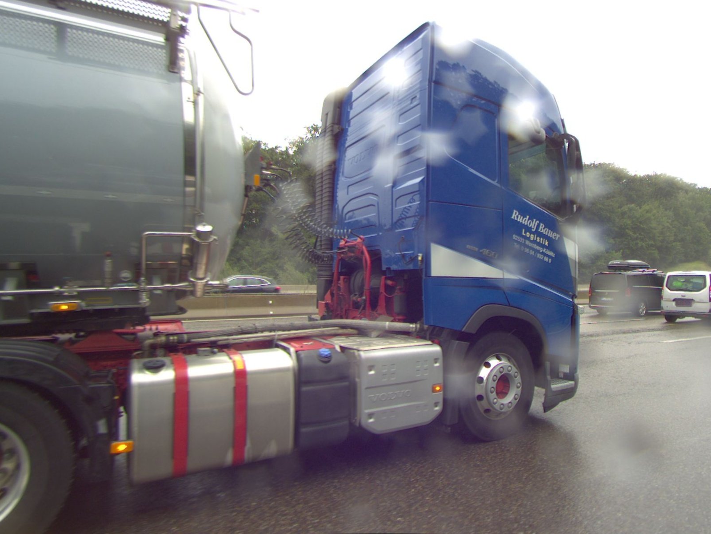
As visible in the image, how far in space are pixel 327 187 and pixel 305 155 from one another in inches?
20.6

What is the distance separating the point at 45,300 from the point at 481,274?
3.20 m

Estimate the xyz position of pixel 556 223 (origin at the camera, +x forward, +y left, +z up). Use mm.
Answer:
(4284, -2026, 422)

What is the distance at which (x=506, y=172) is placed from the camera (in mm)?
3989

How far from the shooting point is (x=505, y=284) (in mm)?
3935

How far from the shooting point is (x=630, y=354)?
803cm

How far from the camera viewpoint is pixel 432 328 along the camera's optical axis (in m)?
3.56

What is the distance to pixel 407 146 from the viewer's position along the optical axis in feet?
11.5

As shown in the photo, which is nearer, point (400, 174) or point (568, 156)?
point (400, 174)

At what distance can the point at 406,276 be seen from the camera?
3.52 meters

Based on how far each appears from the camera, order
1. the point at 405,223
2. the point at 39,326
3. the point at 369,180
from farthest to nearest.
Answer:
the point at 369,180
the point at 405,223
the point at 39,326

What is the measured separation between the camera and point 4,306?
2.32 m

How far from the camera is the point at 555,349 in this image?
4.36 m

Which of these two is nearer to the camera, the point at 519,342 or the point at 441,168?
the point at 441,168

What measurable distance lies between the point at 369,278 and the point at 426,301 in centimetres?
75

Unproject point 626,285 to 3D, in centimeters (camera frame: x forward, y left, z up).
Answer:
(1695, -1095, -74)

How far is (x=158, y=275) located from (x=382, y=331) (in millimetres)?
1906

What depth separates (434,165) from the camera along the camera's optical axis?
11.8 feet

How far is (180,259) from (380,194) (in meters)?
1.73

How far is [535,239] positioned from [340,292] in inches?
77.5

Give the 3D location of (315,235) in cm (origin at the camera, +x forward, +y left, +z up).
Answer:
(488, 44, 34)

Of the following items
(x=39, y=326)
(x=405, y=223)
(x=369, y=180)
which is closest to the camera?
(x=39, y=326)

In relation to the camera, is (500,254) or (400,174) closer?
(400,174)
